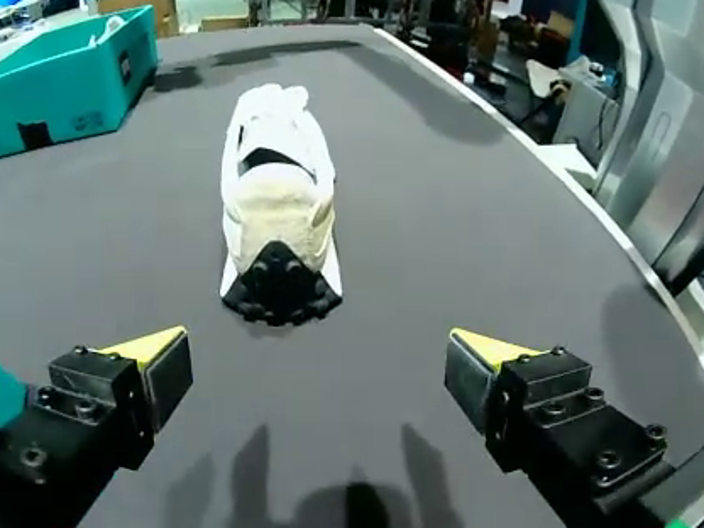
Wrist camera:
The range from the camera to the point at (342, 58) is 26.8 in.
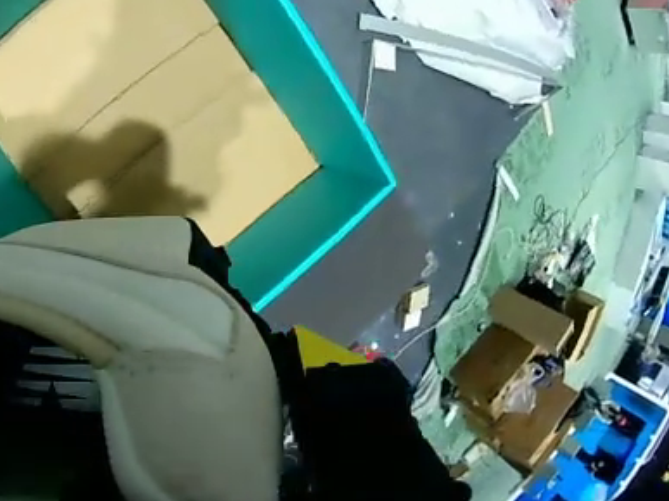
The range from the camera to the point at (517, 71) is 66.9 in.
